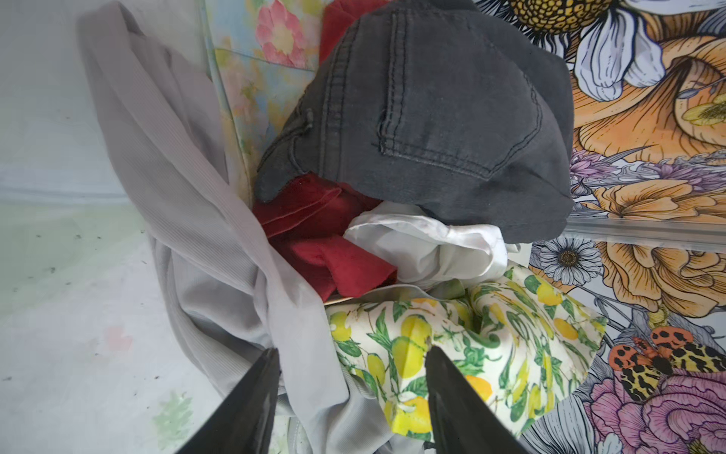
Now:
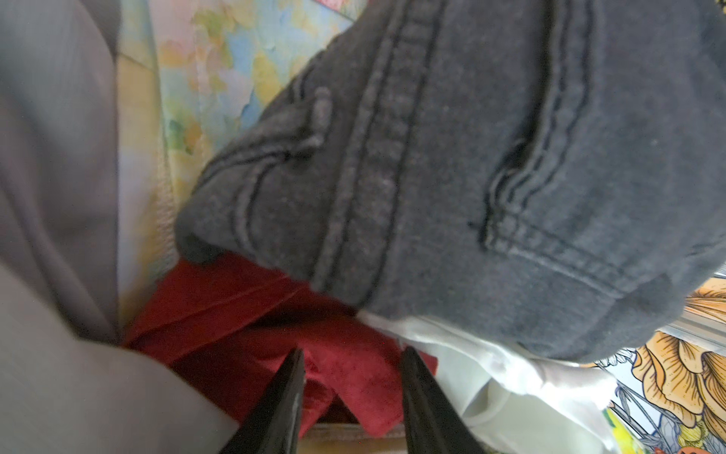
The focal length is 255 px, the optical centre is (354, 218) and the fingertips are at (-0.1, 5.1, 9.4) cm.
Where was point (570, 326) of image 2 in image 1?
[441, 188]
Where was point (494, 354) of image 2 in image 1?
[421, 220]
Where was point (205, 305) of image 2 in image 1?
[274, 214]
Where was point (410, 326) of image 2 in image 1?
[376, 218]
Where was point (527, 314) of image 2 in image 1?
[420, 188]
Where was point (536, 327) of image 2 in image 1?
[426, 192]
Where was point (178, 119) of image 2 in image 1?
[243, 139]
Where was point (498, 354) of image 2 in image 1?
[423, 220]
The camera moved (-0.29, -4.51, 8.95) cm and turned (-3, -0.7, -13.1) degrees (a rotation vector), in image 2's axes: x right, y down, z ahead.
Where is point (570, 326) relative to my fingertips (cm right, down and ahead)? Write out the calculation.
Same point in image 1: (441, 188)
Lens distortion: small
With the camera's turn undone = (441, 188) rotated by (3, 0.7, 13.1) degrees = (451, 195)
Disparity in y = 195 - 326 = -131 px
Pixels from centre = 195 - 218 = -23 px
Depth = (focal length · move down - pixels from centre · move ahead) / disparity = (255 · (-4.51) - (-23) · 8.95) / (-131) = (-1150.05 - (-205.85)) / (-131) = -944.2 / (-131) = 7.2 cm
Right of the camera ≈ 6.1 cm
Down from the camera ≈ 2.9 cm
Offset = (right, down, depth) - fingertips = (6.1, 2.9, 7.2) - (-0.1, 5.1, 9.4) = (6.2, -2.2, -2.2) cm
Between the fingers? no
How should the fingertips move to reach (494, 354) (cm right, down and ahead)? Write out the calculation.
Same point in image 1: (421, 220)
Lens distortion: small
With the camera's turn undone = (421, 220) rotated by (3, 0.7, 13.1) degrees = (424, 222)
Disparity in y = 222 - 354 = -132 px
Pixels from centre = 222 - 218 = 4 px
Depth = (focal length · move down - pixels from centre · move ahead) / disparity = (255 · (-4.51) - 4 · 8.95) / (-132) = (-1150.05 - 35.8) / (-132) = -1185.85 / (-132) = 9.0 cm
Right of the camera ≈ 5.0 cm
Down from the camera ≈ 4.5 cm
Offset = (right, down, depth) - fingertips = (5.0, 4.5, 9.0) - (-0.1, 5.1, 9.4) = (5.1, -0.6, -0.4) cm
Between the fingers? no
